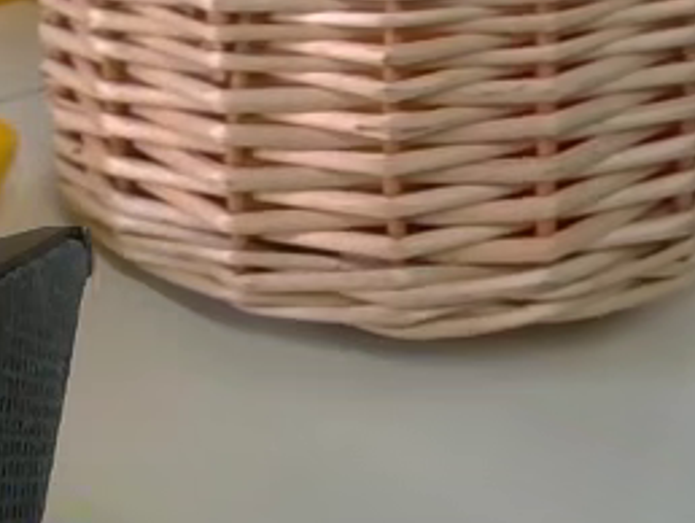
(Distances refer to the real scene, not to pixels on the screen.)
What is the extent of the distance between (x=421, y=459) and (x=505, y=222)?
0.052m

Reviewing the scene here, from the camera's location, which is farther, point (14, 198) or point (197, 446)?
point (14, 198)

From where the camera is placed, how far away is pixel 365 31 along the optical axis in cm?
20.1

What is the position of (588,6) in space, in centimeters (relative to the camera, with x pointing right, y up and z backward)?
(4.7, 5.0, -20.6)

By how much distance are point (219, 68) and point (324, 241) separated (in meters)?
0.043

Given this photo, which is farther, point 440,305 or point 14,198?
point 14,198

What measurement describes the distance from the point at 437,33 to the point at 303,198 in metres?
0.046

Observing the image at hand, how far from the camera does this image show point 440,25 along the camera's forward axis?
0.202m

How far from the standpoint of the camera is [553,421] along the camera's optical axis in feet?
0.762

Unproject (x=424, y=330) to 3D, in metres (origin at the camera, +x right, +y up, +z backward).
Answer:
(0.017, -0.015, -0.237)

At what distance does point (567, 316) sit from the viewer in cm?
24.3

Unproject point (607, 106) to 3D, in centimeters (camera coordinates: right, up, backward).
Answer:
(5.4, 3.2, -21.9)

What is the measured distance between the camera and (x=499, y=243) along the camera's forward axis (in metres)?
0.229

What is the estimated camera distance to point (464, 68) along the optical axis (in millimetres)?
208

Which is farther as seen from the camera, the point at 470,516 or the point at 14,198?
the point at 14,198

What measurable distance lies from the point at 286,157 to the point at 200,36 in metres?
0.031

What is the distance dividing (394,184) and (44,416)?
5.41 inches

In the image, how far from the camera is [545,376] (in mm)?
244

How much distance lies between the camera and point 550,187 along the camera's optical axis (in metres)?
0.224

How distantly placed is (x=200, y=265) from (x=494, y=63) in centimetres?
8.1

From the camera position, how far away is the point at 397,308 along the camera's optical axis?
23.3 cm
